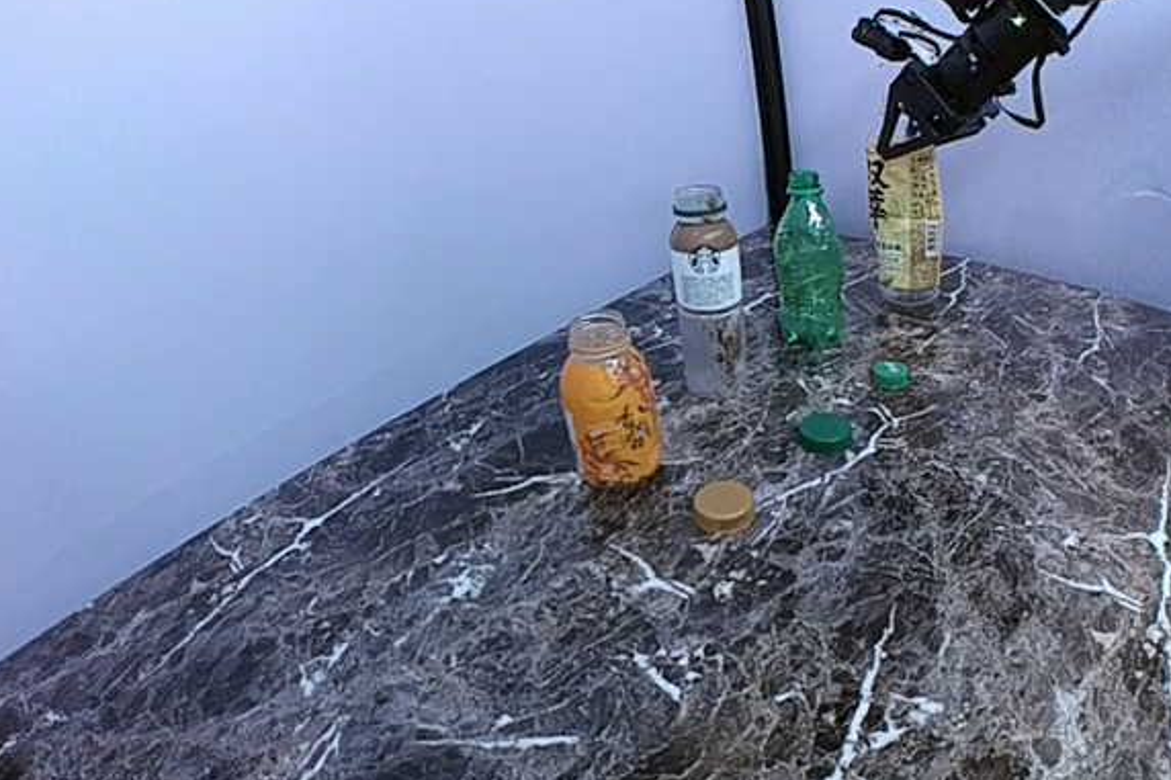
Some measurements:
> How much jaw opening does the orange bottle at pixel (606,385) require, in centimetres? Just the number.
6.1
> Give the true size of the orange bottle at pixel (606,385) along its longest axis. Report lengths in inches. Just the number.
4.6
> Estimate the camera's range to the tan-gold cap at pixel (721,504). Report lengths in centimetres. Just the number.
43.7
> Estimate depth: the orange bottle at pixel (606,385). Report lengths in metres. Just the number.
0.444
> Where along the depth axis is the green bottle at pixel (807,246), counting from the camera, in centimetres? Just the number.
55.2
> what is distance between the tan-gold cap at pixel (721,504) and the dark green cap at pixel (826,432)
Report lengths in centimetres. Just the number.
11.1
